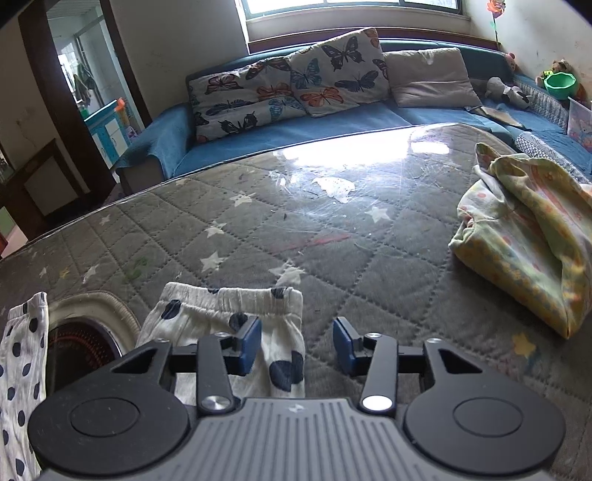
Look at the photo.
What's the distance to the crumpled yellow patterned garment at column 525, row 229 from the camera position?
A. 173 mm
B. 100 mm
A.
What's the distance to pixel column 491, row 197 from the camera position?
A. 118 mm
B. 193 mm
B.
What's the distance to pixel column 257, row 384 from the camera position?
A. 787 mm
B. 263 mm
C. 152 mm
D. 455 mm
C.
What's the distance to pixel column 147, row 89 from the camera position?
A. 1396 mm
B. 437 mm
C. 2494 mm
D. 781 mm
A.
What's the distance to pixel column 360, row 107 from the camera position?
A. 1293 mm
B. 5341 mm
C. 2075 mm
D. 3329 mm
A.
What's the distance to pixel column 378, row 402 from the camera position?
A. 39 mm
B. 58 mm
B.
